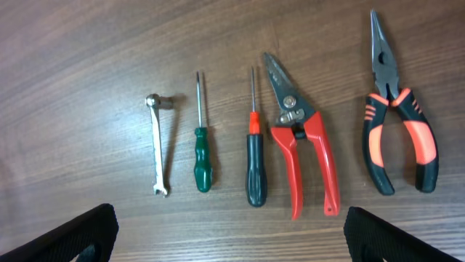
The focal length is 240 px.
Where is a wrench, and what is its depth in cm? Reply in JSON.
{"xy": [157, 102], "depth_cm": 26.5}
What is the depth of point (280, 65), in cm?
24.8
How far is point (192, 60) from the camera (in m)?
0.282
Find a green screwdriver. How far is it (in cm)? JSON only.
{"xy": [202, 169], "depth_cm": 25.9}
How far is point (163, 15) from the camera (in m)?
0.295
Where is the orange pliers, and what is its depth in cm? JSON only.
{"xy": [299, 123], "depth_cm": 23.5}
